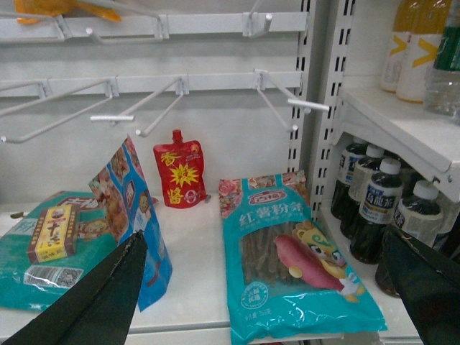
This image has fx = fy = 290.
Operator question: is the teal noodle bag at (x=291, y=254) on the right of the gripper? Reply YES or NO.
YES.
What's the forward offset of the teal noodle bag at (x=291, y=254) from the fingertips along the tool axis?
24.7cm or so.
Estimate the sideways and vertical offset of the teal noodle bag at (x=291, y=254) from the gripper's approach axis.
You'd move 7.9cm to the right and 25.5cm down.
